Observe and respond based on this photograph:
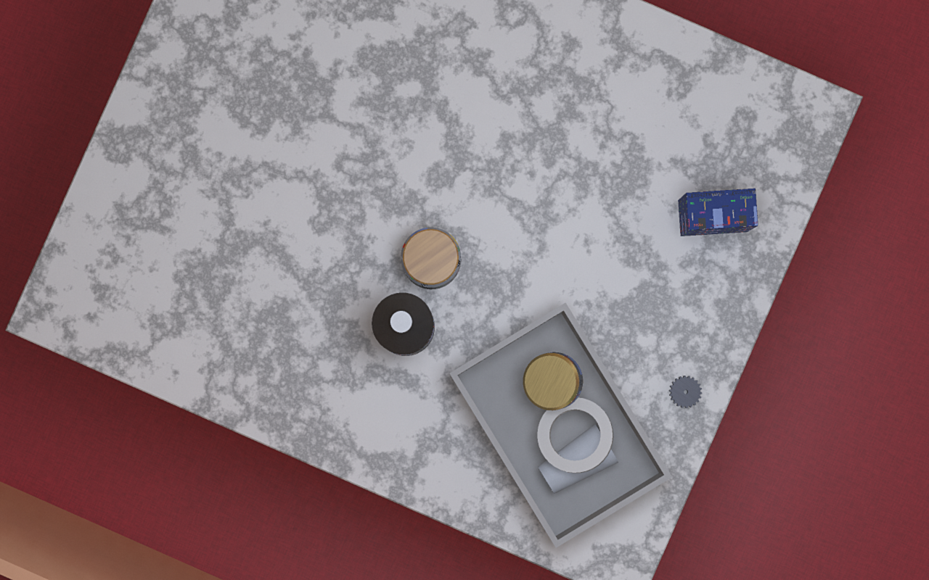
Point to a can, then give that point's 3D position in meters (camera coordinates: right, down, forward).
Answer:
(552,380), at (0.129, 0.134, 4.218)

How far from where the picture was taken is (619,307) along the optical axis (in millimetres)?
4343

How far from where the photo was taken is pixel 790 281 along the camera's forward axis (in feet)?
16.52

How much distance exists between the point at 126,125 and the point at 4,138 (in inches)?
29.63

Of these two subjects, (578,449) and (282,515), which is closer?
(578,449)

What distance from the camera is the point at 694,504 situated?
5021mm

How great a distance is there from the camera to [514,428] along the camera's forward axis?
14.217 feet

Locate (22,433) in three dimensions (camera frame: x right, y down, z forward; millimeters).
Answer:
(-772, 252, 5026)

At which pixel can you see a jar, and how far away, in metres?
(430, 258), 4.241 metres

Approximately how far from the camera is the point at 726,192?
4.19 m

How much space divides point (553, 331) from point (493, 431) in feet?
0.58

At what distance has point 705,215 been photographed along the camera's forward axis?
4185mm

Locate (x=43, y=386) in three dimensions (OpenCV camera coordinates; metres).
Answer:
(-0.737, 0.168, 5.029)

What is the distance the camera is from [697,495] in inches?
197.71

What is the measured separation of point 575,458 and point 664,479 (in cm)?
14.2

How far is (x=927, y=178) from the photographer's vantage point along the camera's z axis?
16.543 ft

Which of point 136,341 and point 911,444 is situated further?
point 911,444

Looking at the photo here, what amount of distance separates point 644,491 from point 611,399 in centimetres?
18.3

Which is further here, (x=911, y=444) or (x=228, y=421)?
(x=911, y=444)
